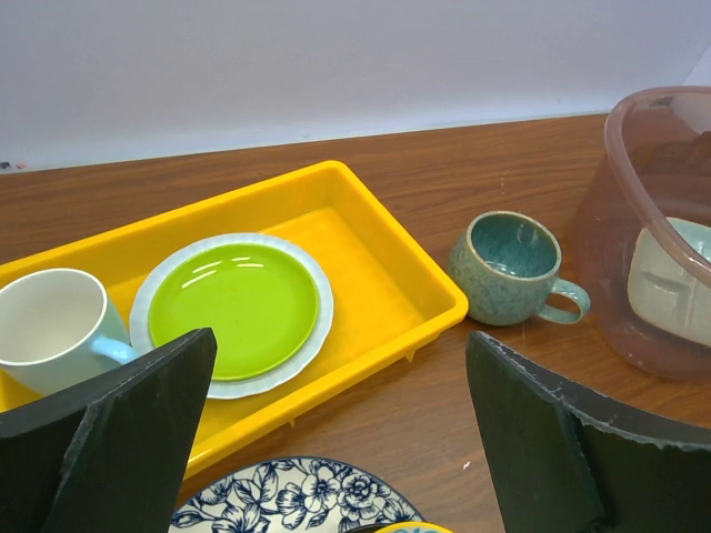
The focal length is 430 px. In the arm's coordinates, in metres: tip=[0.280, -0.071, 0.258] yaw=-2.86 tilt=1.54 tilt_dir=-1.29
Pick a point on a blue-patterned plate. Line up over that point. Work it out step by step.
Blue-patterned plate: at (317, 494)
Spot straight below the gripper: (329, 489)
Error right in the image ~ -0.009 m
Error up in the image ~ -0.003 m
Image right, in the arm's axes = (cos(yaw), sin(yaw)) = (cos(-2.86), sin(-2.86)) = (-0.961, -0.278)
Image up, in the arm's axes = (-sin(yaw), cos(yaw)) = (0.278, -0.961)
Move = error right * image right + error up * image up = -0.009 * (-0.961, -0.278) + (-0.003) * (0.278, -0.961) = (0.008, 0.005) m
Goal = tip + move = (0.280, -0.071) + (0.008, 0.005) = (0.288, -0.066) m
Distance to move = sqrt(0.008**2 + 0.005**2) = 0.009 m
Lined up before the move (within 0.02 m)? 0.009 < 0.02, so yes
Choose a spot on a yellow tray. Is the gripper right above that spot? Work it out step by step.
Yellow tray: at (396, 300)
Spot straight below the gripper: (329, 489)
Error right in the image ~ 0.064 m
Error up in the image ~ 0.198 m
Image right, in the arm's axes = (cos(yaw), sin(yaw)) = (cos(-2.86), sin(-2.86)) = (-0.961, -0.278)
Image up, in the arm's axes = (-sin(yaw), cos(yaw)) = (0.278, -0.961)
Move = error right * image right + error up * image up = 0.064 * (-0.961, -0.278) + 0.198 * (0.278, -0.961) = (-0.006, -0.208) m
Goal = tip + move = (0.280, -0.071) + (-0.006, -0.208) = (0.274, -0.279) m
Distance to move = sqrt((-0.006)**2 + (-0.208)**2) = 0.208 m
Lined up (within 0.02 m)? 0.208 >= 0.02, so no
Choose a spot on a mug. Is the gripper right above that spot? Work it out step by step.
Mug: at (504, 261)
Spot straight below the gripper: (329, 489)
Error right in the image ~ 0.187 m
Error up in the image ~ 0.243 m
Image right, in the arm's axes = (cos(yaw), sin(yaw)) = (cos(-2.86), sin(-2.86)) = (-0.961, -0.278)
Image up, in the arm's axes = (-sin(yaw), cos(yaw)) = (0.278, -0.961)
Move = error right * image right + error up * image up = 0.187 * (-0.961, -0.278) + 0.243 * (0.278, -0.961) = (-0.112, -0.286) m
Goal = tip + move = (0.280, -0.071) + (-0.112, -0.286) = (0.168, -0.357) m
Distance to move = sqrt((-0.112)**2 + (-0.286)**2) = 0.307 m
Lined up (within 0.02 m)? 0.307 >= 0.02, so no
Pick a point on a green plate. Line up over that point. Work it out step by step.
Green plate: at (246, 291)
Spot straight below the gripper: (329, 489)
Error right in the image ~ -0.089 m
Error up in the image ~ 0.184 m
Image right, in the arm's axes = (cos(yaw), sin(yaw)) = (cos(-2.86), sin(-2.86)) = (-0.961, -0.278)
Image up, in the arm's axes = (-sin(yaw), cos(yaw)) = (0.278, -0.961)
Move = error right * image right + error up * image up = -0.089 * (-0.961, -0.278) + 0.184 * (0.278, -0.961) = (0.137, -0.152) m
Goal = tip + move = (0.280, -0.071) + (0.137, -0.152) = (0.417, -0.223) m
Distance to move = sqrt(0.137**2 + (-0.152)**2) = 0.205 m
Lined up before the move (within 0.02 m)? 0.205 >= 0.02, so no
